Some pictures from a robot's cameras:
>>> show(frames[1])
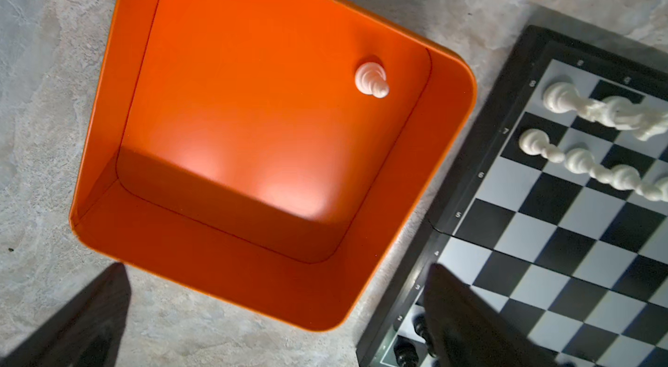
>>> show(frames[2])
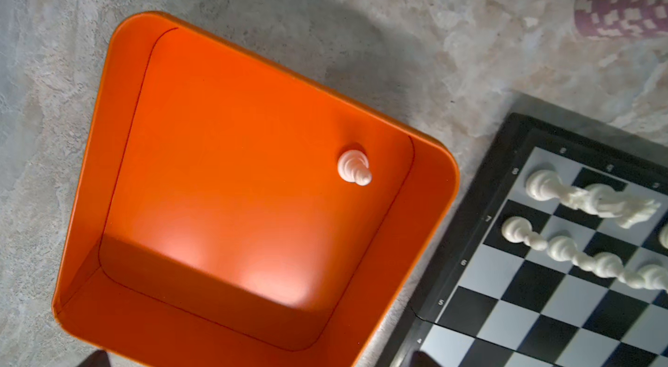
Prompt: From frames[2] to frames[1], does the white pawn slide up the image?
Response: Yes

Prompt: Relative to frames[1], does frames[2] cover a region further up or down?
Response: Up

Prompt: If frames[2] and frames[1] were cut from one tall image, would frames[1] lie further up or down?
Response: Down

